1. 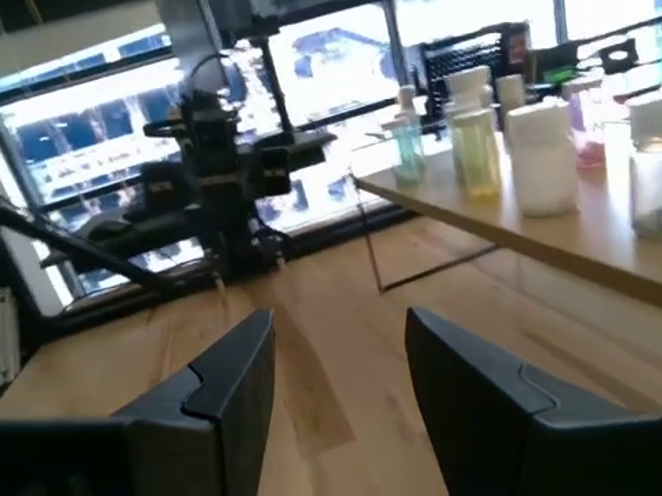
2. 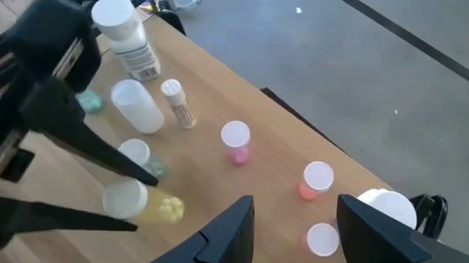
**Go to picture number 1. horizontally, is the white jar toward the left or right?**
Right.

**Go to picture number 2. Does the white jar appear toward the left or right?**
Left.

